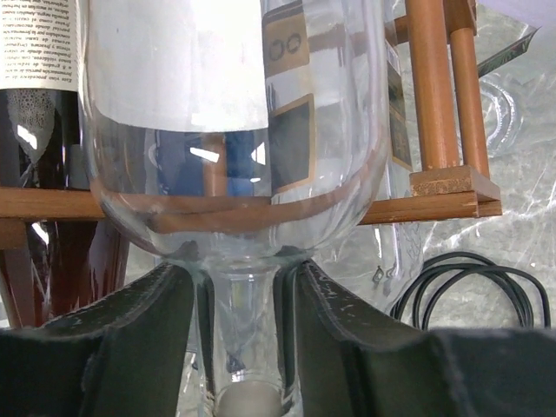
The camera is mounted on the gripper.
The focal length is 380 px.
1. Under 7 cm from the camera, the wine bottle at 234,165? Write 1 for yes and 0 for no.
0
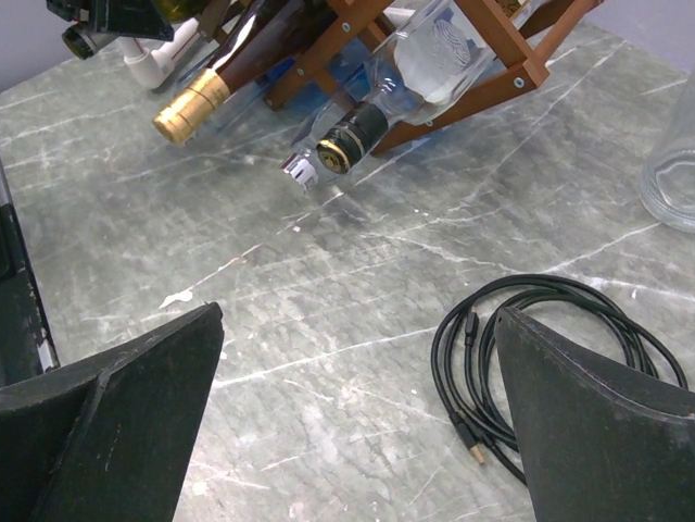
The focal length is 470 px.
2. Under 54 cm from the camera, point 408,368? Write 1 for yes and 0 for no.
1
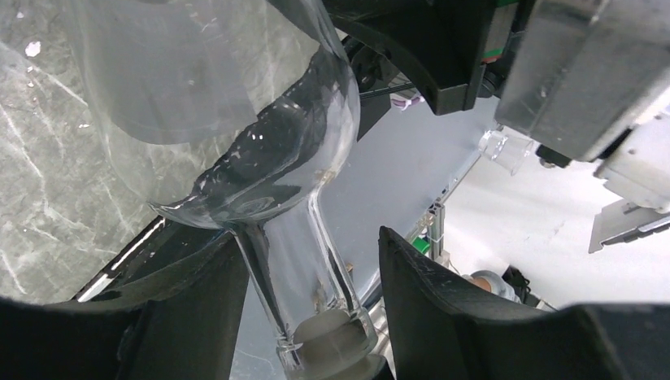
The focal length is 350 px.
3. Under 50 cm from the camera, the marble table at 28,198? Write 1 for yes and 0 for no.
1
